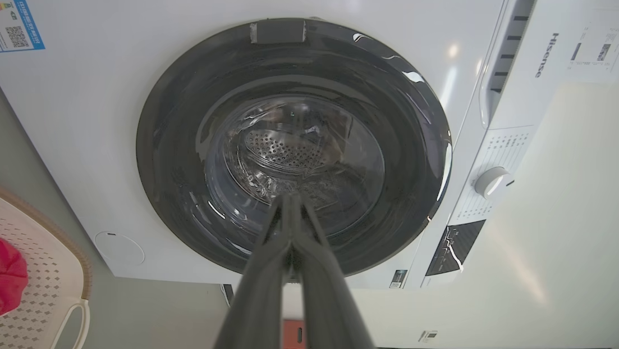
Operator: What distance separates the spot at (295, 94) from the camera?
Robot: 352 mm or so.
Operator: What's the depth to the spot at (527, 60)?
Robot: The spot at (527, 60) sits about 329 mm away.
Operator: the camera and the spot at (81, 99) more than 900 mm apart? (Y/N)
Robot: N.
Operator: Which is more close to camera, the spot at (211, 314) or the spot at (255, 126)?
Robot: The nearer one is the spot at (255, 126).
